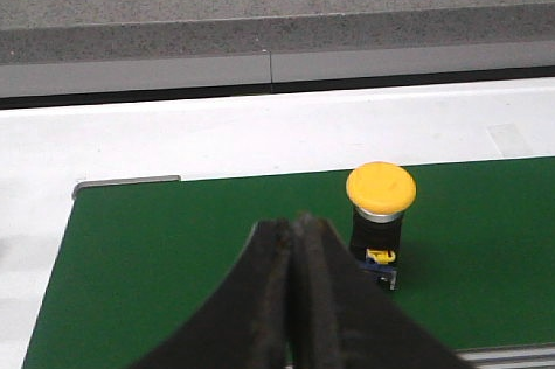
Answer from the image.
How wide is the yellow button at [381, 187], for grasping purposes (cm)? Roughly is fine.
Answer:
Roughly 4 cm.
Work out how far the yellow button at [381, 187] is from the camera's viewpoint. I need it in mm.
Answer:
It's about 328 mm away.
